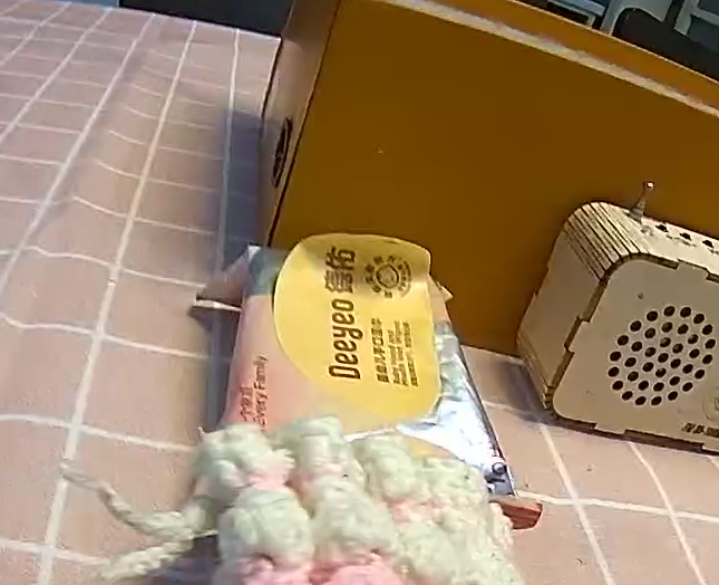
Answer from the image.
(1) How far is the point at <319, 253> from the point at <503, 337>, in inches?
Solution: About 3.9 inches.
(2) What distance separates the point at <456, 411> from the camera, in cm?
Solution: About 21.7 centimetres.
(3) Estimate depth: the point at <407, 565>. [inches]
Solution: About 5.5 inches.
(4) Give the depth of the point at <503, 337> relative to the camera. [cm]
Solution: About 31.1 centimetres.
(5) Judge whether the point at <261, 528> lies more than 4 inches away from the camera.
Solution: Yes.
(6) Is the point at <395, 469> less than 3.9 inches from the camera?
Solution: No.
